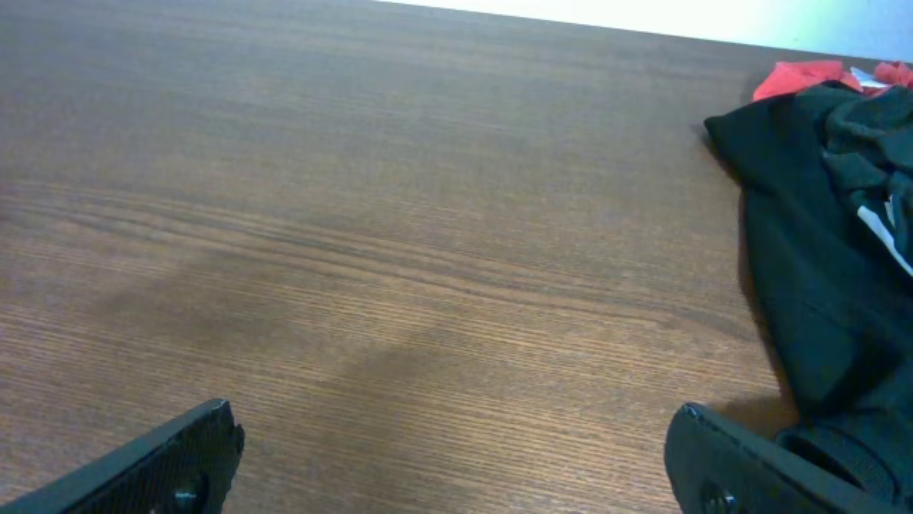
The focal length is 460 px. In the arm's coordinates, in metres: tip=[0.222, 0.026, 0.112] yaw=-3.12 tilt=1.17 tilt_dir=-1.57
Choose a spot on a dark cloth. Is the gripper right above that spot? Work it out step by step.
Dark cloth: at (832, 283)
Where the gripper would land: below the picture
Offset right in the picture ≈ 0.225 m
Offset up in the picture ≈ 0.130 m
Picture right, in the arm's axes = (cos(yaw), sin(yaw)) = (cos(-3.12), sin(-3.12)) = (-1.000, -0.022)
Picture up, in the arm's axes = (-sin(yaw), cos(yaw)) = (0.022, -1.000)
Move = offset right · picture right + offset up · picture up = 0.225 · (-1.000, -0.022) + 0.130 · (0.022, -1.000) = (-0.222, -0.135) m
New position = tip + move = (0.222, 0.026) + (-0.222, -0.135) = (0.000, -0.109) m
Distance to move = √((-0.222)² + (-0.135)²) = 0.260 m
Lined up (within 0.02 m)? 0.260 ≥ 0.02, so no
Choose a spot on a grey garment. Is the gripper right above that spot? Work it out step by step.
Grey garment: at (863, 123)
Where the gripper would land: below the picture
Offset right in the picture ≈ 0.308 m
Offset up in the picture ≈ 0.265 m
Picture right, in the arm's axes = (cos(yaw), sin(yaw)) = (cos(-3.12), sin(-3.12)) = (-1.000, -0.022)
Picture up, in the arm's axes = (-sin(yaw), cos(yaw)) = (0.022, -1.000)
Move = offset right · picture right + offset up · picture up = 0.308 · (-1.000, -0.022) + 0.265 · (0.022, -1.000) = (-0.302, -0.272) m
New position = tip + move = (0.222, 0.026) + (-0.302, -0.272) = (-0.080, -0.246) m
Distance to move = √((-0.302)² + (-0.272)²) = 0.406 m
Lined up (within 0.02 m)? 0.406 ≥ 0.02, so no
